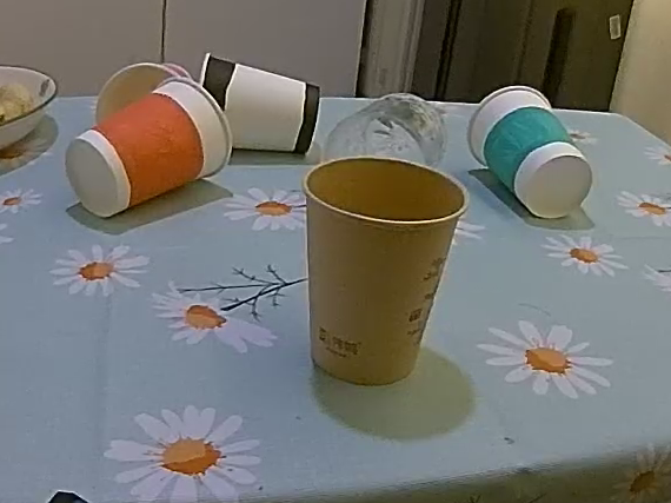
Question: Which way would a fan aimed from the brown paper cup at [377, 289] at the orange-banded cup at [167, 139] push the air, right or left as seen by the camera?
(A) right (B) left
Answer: B

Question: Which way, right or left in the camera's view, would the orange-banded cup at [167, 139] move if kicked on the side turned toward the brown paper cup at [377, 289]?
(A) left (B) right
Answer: A

